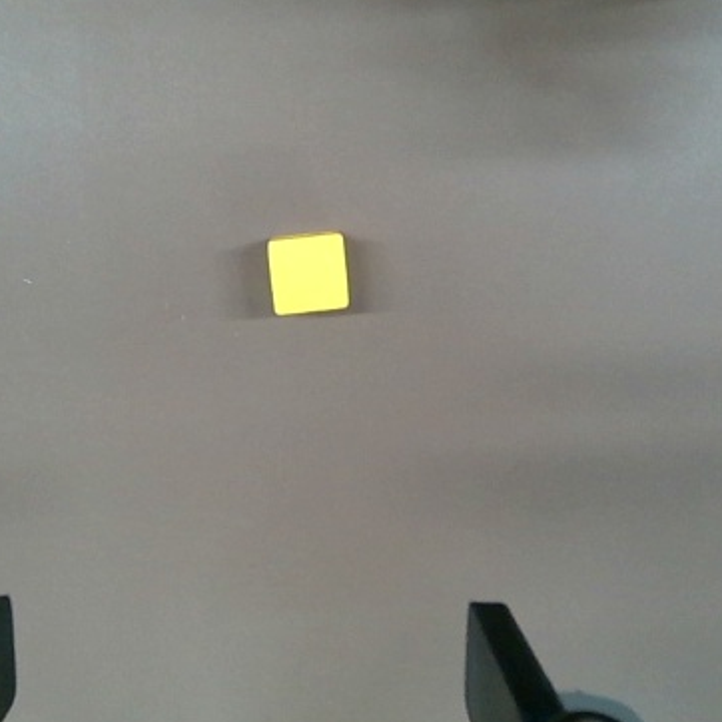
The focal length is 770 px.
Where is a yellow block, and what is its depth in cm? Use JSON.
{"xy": [308, 262], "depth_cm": 50.6}
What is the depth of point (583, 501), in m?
0.593
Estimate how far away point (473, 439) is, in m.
0.582
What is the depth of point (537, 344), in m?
0.568
